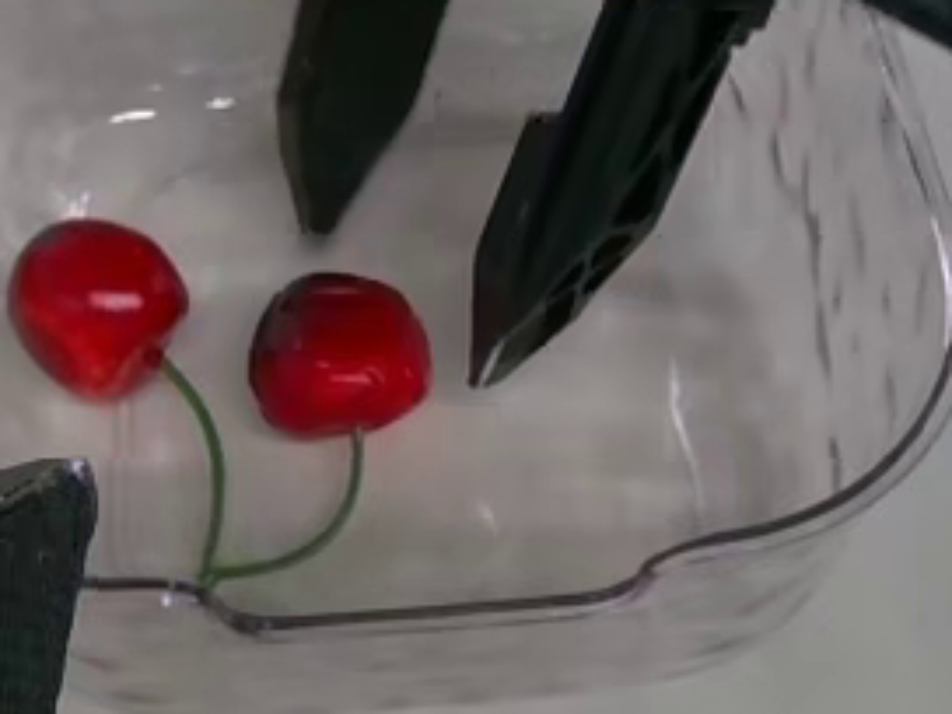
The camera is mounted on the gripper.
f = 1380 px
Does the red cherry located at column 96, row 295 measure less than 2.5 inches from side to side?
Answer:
yes
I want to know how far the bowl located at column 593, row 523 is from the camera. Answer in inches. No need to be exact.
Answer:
~10 inches
